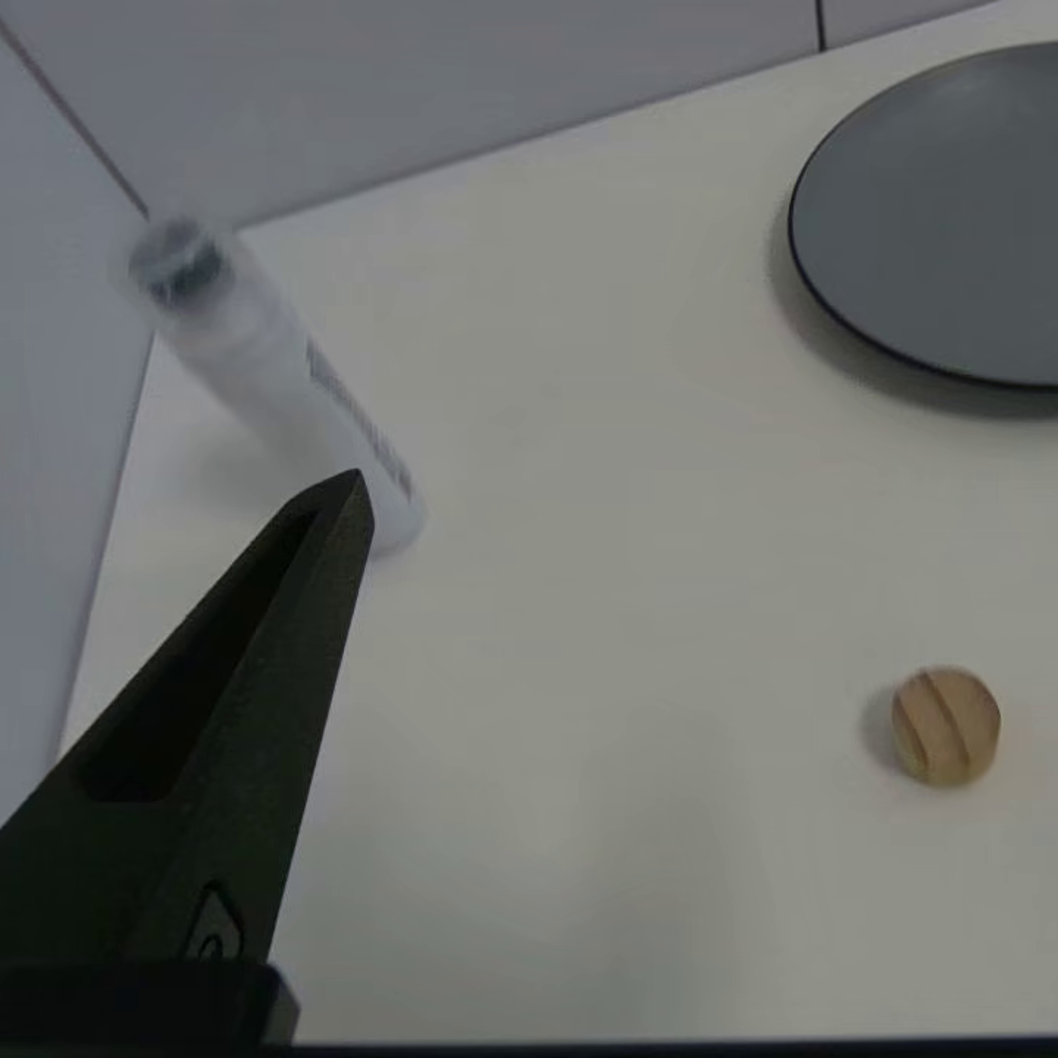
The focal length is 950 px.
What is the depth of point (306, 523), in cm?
10.9
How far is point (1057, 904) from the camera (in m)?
0.267
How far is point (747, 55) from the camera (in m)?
0.534
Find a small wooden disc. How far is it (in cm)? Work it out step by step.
Pixel: (947, 725)
Edges: (938, 665), (954, 786)
Size in the image = sqrt((954 - 938)^2 + (786 - 665)^2) = 122 px
Real size ≈ 3.6 cm
Depth = focal length * real size / size in the image = 950 * 3.6 / 122 = 28.0 cm
